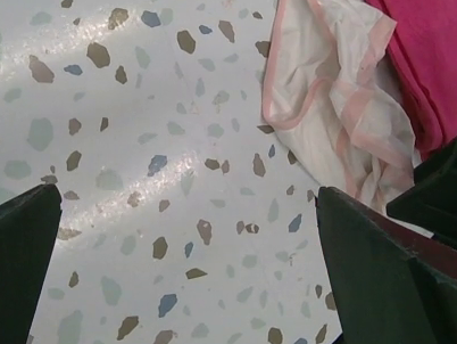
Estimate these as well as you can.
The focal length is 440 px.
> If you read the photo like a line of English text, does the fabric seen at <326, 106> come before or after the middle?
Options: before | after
after
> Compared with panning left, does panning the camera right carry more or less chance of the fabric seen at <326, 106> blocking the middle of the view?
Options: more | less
more
